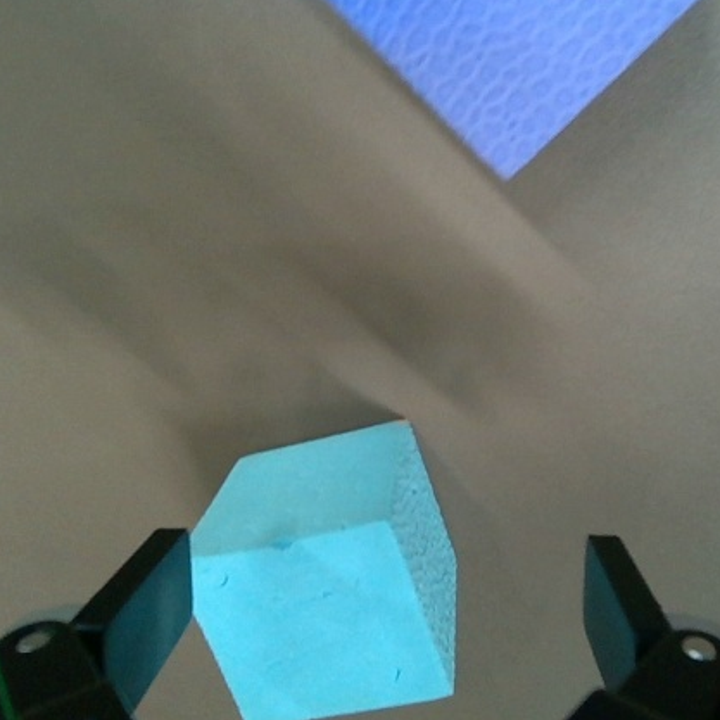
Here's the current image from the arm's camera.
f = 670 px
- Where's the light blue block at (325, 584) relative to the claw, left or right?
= left
